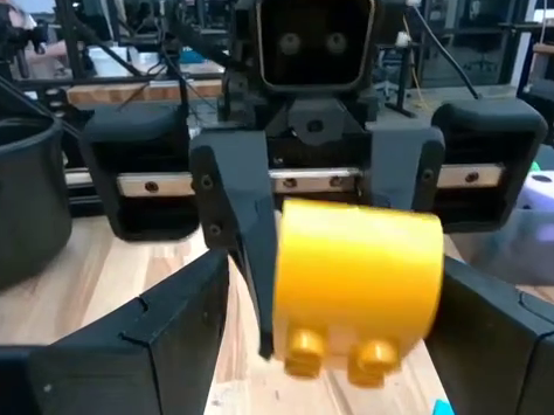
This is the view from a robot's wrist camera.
Q: Is the brick less than 5 centimeters away from the gripper tips or not? Write 1 for yes and 0 for no.
A: 1
